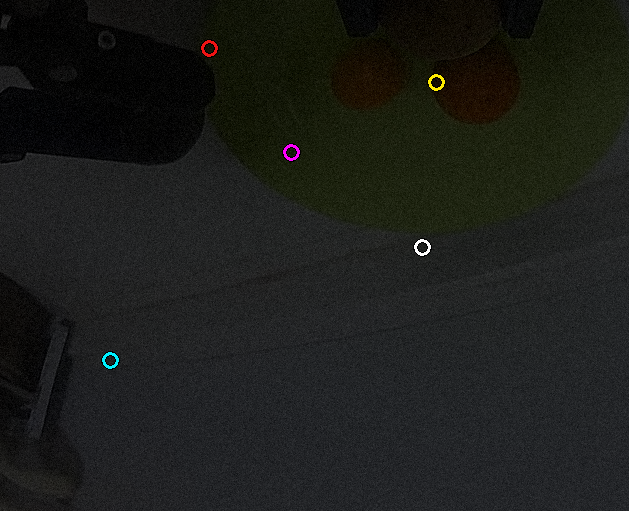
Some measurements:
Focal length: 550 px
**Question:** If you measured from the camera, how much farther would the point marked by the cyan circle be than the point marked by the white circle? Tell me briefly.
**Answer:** 23.5 centimetres more distance.

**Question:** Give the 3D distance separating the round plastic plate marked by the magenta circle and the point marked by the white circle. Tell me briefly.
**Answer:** Around 13.0 centimetres, point to point.

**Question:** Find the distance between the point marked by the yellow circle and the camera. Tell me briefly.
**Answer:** Depth: 24.1 centimetres.

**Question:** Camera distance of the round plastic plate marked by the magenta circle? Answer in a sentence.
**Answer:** Its depth is about 31.9 centimetres.

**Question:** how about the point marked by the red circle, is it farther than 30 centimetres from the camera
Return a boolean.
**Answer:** False

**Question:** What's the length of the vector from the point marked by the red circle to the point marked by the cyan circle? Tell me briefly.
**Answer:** Best guess: 48.1 centimetres.

